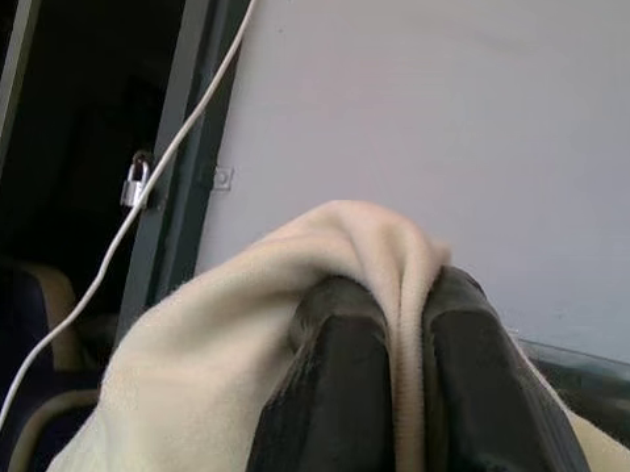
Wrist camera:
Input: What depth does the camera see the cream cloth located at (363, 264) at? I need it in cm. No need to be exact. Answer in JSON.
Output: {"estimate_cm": 8}
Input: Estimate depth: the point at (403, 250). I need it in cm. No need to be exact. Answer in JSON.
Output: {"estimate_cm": 9}
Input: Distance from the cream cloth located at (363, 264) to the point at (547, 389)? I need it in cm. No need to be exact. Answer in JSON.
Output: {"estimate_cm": 3}
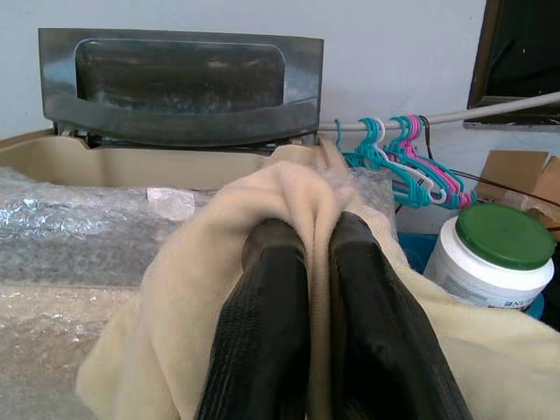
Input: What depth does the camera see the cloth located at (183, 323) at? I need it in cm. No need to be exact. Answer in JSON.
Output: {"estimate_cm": 9}
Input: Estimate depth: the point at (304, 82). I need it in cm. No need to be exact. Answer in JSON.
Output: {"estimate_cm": 52}
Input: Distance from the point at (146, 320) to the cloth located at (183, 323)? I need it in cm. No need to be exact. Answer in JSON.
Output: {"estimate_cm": 1}
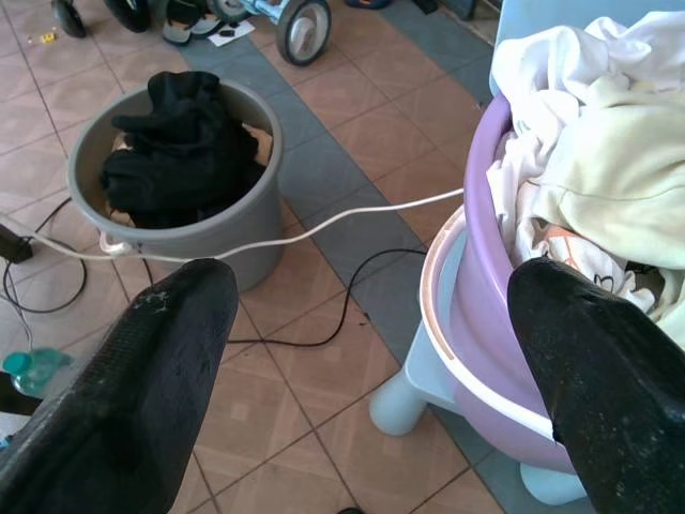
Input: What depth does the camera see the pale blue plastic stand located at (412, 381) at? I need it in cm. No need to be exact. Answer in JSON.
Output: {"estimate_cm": 54}
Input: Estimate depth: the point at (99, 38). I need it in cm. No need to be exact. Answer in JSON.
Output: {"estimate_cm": 121}
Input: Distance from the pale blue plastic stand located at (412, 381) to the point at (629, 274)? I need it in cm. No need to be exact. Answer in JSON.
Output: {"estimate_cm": 36}
